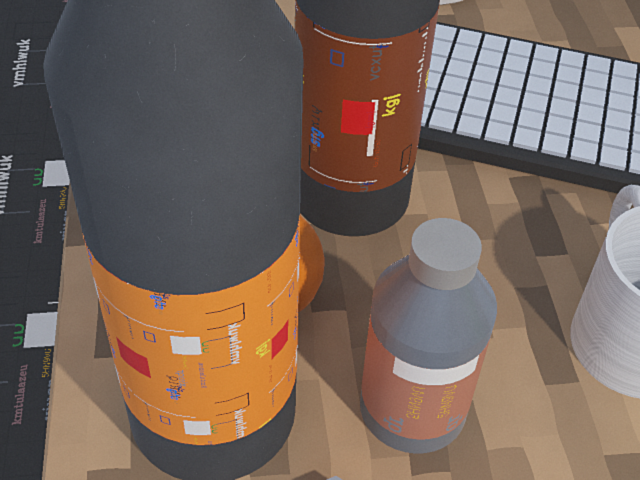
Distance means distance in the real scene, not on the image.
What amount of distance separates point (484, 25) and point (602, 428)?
35.4 centimetres

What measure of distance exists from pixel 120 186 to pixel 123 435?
213mm

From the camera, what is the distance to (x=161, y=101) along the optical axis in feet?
0.928

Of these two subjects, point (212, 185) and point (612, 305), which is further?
point (612, 305)

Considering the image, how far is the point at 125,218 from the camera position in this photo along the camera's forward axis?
12.53 inches

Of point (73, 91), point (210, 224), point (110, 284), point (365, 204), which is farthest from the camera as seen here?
point (365, 204)

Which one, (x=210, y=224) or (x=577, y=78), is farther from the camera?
(x=577, y=78)

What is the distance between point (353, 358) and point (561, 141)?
21.6 cm

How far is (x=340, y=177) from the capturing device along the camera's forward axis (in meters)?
0.537

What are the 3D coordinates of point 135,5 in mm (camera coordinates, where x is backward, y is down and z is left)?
(-273, -69, 55)

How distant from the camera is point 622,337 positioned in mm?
477

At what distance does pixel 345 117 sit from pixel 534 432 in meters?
0.196

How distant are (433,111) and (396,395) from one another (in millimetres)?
249

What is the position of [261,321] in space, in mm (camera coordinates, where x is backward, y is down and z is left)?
(-378, 33, 24)

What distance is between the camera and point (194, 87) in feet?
0.928

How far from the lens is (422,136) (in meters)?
0.617

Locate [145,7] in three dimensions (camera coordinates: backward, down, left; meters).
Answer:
(-0.273, -0.069, 0.052)

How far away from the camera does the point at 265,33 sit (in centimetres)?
29.5

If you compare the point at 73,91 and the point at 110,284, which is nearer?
the point at 73,91

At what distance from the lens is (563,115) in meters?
0.629

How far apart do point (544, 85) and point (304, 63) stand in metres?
0.228

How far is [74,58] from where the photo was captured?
28.9 centimetres

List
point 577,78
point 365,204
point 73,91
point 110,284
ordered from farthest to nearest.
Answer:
point 577,78, point 365,204, point 110,284, point 73,91
